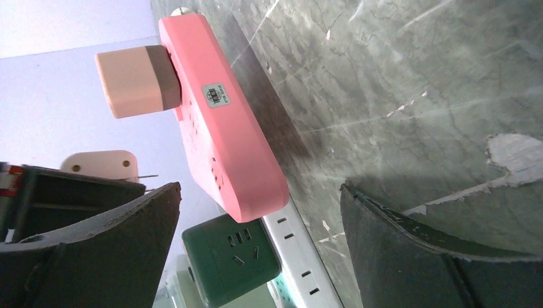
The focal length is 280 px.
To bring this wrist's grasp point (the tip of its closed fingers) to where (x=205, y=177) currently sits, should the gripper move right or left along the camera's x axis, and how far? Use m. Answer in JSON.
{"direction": "left", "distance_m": 0.041}

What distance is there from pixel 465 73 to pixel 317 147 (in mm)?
93

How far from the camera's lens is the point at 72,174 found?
0.198 metres

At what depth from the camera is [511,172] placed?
76 millimetres

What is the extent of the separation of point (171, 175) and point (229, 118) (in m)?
0.521

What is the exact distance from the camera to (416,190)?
0.354 feet

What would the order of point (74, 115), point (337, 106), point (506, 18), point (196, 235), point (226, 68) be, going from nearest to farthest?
point (506, 18) < point (337, 106) < point (226, 68) < point (196, 235) < point (74, 115)

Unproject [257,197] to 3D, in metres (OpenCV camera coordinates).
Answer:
(-0.007, 0.022, 0.142)

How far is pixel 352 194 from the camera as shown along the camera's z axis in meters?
0.127

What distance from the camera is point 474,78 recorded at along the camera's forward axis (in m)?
0.077

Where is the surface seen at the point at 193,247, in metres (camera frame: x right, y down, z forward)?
(-0.053, 0.062, 0.188)

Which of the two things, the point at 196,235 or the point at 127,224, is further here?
the point at 196,235

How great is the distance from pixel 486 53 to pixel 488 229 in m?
0.054

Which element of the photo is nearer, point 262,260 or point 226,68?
point 226,68

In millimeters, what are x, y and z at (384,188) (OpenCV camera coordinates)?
(51, 15, 124)

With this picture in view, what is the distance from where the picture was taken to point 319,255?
0.211m

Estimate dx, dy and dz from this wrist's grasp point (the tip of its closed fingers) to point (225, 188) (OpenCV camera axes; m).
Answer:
(-0.019, 0.001, 0.003)

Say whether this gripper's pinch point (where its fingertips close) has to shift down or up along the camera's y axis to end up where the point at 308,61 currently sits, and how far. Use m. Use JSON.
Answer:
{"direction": "up", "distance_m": 0.067}

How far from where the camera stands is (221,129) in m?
0.151

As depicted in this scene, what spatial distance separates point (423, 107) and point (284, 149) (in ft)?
0.402

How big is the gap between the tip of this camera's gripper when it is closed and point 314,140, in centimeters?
4.5

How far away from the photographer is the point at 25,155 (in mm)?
576

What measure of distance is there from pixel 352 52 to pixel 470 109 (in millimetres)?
52

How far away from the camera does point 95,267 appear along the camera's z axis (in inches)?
3.03

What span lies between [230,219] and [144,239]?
0.314 ft

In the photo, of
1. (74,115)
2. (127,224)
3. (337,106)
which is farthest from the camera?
(74,115)

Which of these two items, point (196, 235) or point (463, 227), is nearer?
point (463, 227)
